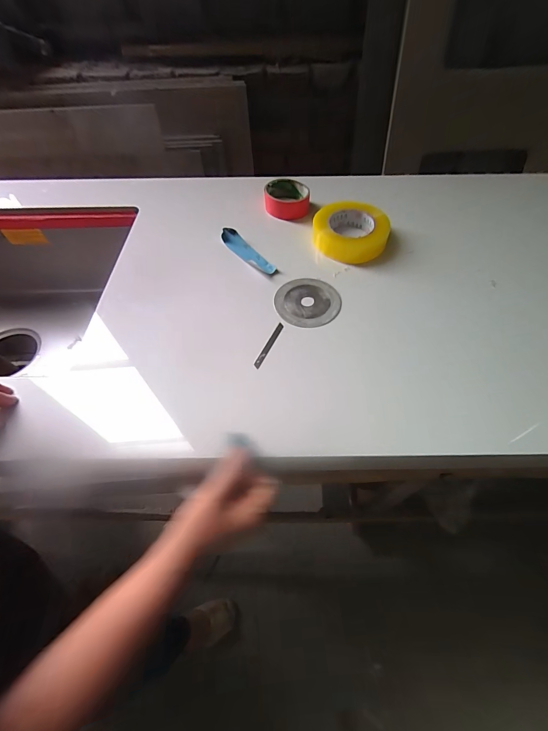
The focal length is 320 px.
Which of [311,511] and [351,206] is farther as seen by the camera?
[311,511]

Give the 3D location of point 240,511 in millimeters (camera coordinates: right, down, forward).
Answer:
(-33, 149, 332)

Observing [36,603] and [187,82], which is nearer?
[36,603]

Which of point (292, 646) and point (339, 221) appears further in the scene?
point (292, 646)

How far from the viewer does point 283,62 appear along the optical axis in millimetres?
896

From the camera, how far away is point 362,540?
102.7 centimetres

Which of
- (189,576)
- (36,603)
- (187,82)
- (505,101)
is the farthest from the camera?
(505,101)

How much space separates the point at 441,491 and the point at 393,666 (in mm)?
522

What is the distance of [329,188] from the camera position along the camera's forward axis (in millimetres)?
701

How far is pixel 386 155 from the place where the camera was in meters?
1.516

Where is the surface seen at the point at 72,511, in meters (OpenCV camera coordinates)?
(-0.539, 0.393, 0.898)

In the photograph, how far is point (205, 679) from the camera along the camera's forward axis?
936mm

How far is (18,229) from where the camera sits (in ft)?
2.185

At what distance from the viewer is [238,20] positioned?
1.044 metres

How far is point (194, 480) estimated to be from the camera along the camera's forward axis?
36.0 cm

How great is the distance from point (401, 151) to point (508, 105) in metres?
0.419

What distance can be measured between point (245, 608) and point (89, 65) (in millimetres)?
1639

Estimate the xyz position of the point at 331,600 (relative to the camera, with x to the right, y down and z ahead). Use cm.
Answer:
(18.6, 74.0, 101.4)

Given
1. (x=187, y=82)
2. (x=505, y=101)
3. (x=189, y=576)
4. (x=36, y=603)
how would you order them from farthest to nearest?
(x=505, y=101) → (x=189, y=576) → (x=187, y=82) → (x=36, y=603)

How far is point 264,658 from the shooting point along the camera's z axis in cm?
95.1

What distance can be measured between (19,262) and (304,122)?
34.92 inches

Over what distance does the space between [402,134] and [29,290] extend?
159.6 cm

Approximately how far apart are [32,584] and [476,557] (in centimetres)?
114.2
